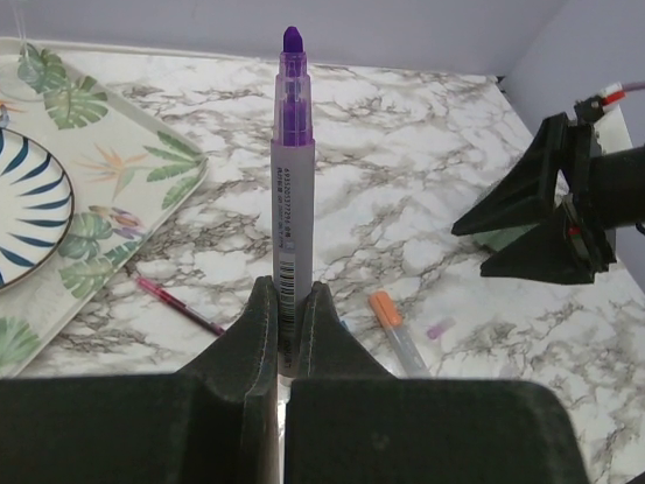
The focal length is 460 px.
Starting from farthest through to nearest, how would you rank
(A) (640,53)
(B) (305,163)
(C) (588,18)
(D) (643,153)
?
(C) (588,18) > (A) (640,53) > (D) (643,153) > (B) (305,163)

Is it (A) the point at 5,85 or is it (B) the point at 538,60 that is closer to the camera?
(A) the point at 5,85

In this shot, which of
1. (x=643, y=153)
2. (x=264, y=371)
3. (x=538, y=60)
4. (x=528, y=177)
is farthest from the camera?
(x=538, y=60)

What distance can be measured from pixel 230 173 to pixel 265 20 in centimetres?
26.6

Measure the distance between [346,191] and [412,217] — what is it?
3.93 inches

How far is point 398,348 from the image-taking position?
0.510m

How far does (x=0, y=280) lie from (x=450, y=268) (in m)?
0.504

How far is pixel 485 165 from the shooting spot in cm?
76.9

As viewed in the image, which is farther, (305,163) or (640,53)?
(640,53)

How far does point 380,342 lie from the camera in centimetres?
51.6

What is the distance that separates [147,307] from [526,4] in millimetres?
822

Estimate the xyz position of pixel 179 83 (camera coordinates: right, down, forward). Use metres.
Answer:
(-0.198, -0.219, 0.624)

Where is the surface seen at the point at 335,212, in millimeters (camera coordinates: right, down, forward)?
(17, -38, 596)

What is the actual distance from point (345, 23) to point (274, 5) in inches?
4.98

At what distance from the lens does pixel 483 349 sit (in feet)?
1.840

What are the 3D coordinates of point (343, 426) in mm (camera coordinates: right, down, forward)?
(1, 13, 32)

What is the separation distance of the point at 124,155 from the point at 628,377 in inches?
28.07

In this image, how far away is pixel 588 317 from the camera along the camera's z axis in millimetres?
657

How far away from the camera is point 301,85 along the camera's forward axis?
10.3 centimetres

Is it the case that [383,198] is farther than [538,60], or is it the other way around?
[538,60]

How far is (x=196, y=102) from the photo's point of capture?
617 mm

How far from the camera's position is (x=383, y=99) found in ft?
2.518

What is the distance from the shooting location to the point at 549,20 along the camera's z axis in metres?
0.870
